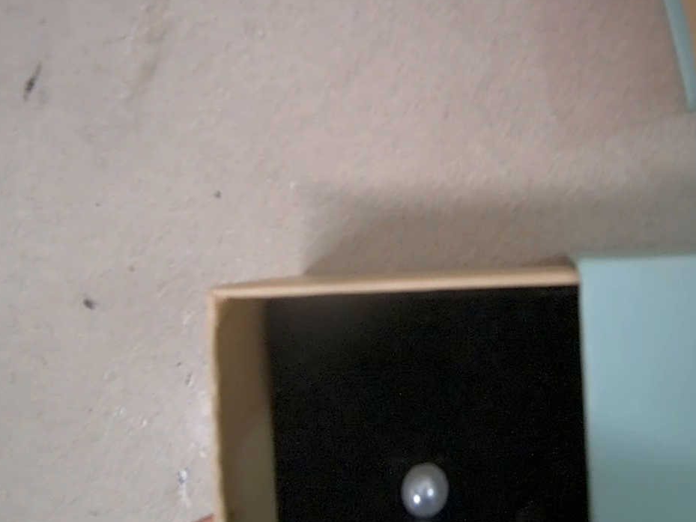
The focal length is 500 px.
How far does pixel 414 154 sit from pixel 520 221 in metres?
0.03

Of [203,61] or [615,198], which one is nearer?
[615,198]

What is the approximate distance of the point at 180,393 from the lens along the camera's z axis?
5.15 inches

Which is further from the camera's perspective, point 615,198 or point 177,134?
point 177,134

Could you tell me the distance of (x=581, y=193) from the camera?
9.7 centimetres

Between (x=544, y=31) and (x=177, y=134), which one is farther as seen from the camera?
(x=177, y=134)

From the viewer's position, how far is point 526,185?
10.1 centimetres

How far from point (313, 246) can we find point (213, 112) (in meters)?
0.04

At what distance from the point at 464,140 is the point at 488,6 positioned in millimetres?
27

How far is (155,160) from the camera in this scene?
0.425 ft

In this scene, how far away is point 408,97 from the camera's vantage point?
0.11 m

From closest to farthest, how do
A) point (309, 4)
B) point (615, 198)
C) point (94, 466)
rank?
point (615, 198)
point (309, 4)
point (94, 466)

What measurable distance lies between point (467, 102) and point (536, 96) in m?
0.01

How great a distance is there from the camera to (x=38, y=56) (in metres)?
0.14

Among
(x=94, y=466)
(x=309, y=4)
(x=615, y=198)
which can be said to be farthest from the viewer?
(x=94, y=466)

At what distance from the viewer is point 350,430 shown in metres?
0.11

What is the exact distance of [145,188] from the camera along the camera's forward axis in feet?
0.43

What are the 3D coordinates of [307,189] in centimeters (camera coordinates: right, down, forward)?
(-0.7, -1.5, 11.8)

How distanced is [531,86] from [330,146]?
4.5cm

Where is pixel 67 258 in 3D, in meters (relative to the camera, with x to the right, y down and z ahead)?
(-0.062, -0.001, 0.138)

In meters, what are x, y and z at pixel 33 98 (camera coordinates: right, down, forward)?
(-0.069, -0.035, 0.138)

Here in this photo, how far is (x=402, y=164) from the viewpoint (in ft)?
0.36

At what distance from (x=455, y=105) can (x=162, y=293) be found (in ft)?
0.26
